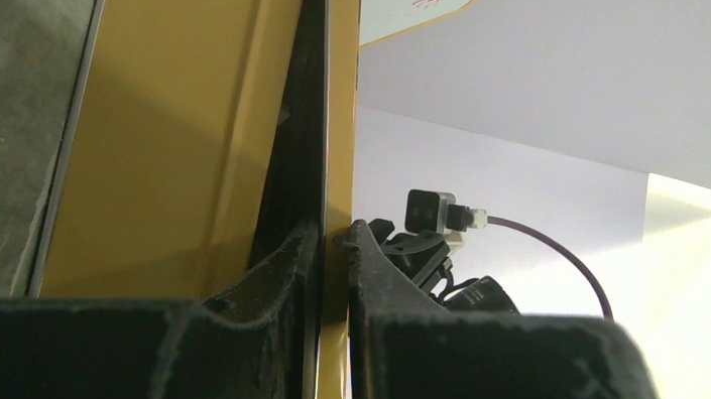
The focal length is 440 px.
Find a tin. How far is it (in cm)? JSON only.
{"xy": [180, 111], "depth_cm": 12.6}
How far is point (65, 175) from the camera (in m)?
0.120
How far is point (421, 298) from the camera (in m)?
0.083
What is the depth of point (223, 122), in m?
0.128
